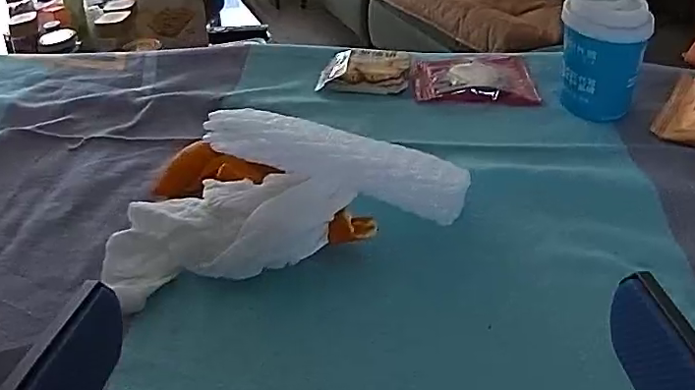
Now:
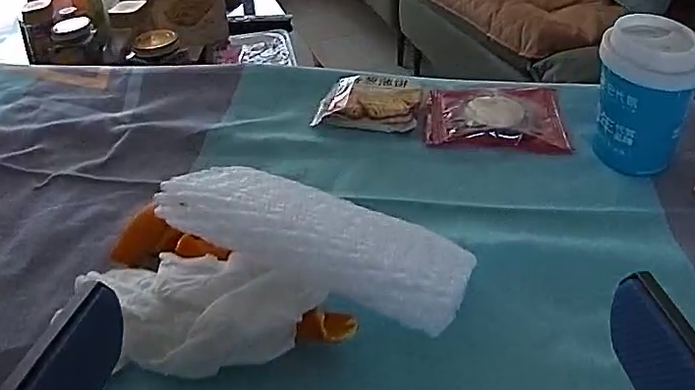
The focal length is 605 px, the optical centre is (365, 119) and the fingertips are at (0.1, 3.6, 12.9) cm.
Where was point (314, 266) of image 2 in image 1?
[343, 169]
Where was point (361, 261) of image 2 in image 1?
[381, 163]
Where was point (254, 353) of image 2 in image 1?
[295, 248]
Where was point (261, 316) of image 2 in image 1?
[300, 216]
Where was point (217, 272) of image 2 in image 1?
[257, 187]
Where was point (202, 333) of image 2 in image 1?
[251, 232]
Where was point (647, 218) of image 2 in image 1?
[611, 151]
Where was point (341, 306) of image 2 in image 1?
[365, 207]
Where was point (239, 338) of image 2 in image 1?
[283, 234]
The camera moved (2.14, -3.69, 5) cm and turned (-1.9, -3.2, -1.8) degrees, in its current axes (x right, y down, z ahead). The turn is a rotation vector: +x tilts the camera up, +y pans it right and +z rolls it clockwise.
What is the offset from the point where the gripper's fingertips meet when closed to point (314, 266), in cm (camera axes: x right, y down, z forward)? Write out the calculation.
Match in image 1: (343, 169)
Lens distortion: small
Without the rotation = (343, 169) rotated by (1.9, 3.2, 1.8) degrees = (376, 149)
Shift in y = 149 - 266 = -117 px
Pixels from centre = 149 - 119 = 30 px
Depth = (focal length · move down - pixels from centre · move ahead) / shift = (605 · (-3.69) - 30 · 5) / (-117) = (-2232.45 - 150) / (-117) = -2382.45 / (-117) = 20.4 cm
Right of the camera ≈ -1.8 cm
Down from the camera ≈ 5.1 cm
Offset = (right, down, depth) - fingertips = (-1.8, 5.1, 20.4) - (0.1, 3.6, 12.9) = (-1.9, 1.5, 7.5) cm
Between the fingers? no
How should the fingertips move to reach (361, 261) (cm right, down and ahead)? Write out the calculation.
Match in image 1: (381, 163)
Lens distortion: small
Without the rotation = (381, 163) rotated by (1.9, 3.2, 1.8) degrees = (414, 144)
Shift in y = 144 - 261 = -117 px
Pixels from centre = 144 - 119 = 25 px
Depth = (focal length · move down - pixels from centre · move ahead) / shift = (605 · (-3.69) - 25 · 5) / (-117) = (-2232.45 - 125) / (-117) = -2357.45 / (-117) = 20.1 cm
Right of the camera = (x - centre x) · depth / focal length = (361 - 365) · 20.1 / 605 = -0.1 cm
Down from the camera = (y - centre y) · depth / focal length = (261 - 119) · 20.1 / 605 = 4.7 cm
Offset = (right, down, depth) - fingertips = (-0.1, 4.7, 20.1) - (0.1, 3.6, 12.9) = (-0.2, 1.1, 7.2) cm
Between the fingers? no
